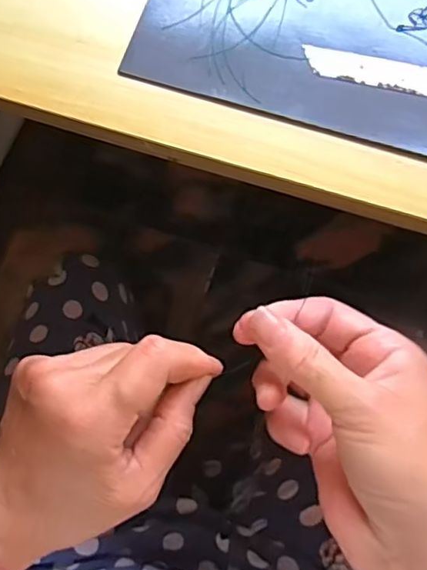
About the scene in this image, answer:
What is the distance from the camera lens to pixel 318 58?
30.3cm

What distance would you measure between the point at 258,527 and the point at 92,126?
1.251 feet

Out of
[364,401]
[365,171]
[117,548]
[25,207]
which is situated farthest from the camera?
[25,207]

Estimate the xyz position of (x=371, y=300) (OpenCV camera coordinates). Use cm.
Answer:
(30.1, 2.3, 115.2)

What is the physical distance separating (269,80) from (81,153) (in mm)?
854

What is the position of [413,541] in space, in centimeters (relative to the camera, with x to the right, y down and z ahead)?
(7.7, 10.0, 24.9)

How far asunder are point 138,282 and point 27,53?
2.884 feet

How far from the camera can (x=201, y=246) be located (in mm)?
1172

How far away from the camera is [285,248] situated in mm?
1146

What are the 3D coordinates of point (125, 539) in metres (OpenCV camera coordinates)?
(-0.073, 0.202, 0.478)

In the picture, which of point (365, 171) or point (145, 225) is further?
point (145, 225)

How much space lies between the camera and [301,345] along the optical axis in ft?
0.883

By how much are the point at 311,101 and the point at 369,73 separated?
0.120 feet

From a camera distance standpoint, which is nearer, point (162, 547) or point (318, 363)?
point (318, 363)

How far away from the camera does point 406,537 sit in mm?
250

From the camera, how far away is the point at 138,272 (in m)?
1.165

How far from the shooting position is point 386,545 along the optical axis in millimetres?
256

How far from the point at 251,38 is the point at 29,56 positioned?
12.5 cm

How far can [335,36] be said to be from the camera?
12.11 inches

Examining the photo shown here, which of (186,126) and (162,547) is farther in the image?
(162,547)

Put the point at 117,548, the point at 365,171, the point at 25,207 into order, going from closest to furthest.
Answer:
the point at 365,171 < the point at 117,548 < the point at 25,207

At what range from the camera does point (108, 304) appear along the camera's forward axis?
0.572m

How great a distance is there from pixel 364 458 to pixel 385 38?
0.712 ft
